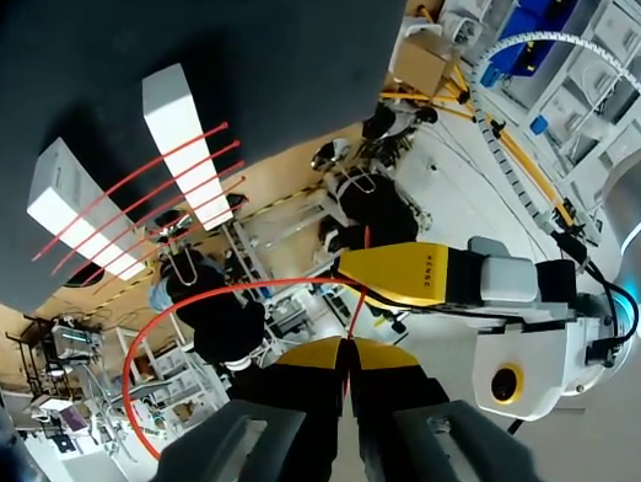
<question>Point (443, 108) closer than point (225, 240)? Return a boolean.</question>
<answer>True</answer>
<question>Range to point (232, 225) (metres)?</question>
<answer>2.1</answer>
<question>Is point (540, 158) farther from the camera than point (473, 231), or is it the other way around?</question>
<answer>point (473, 231)</answer>
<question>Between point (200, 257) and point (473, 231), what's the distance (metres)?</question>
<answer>2.7</answer>
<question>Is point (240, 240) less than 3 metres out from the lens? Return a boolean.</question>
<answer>True</answer>
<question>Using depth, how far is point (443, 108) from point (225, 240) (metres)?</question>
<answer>2.2</answer>
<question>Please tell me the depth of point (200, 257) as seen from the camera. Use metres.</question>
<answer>1.5</answer>
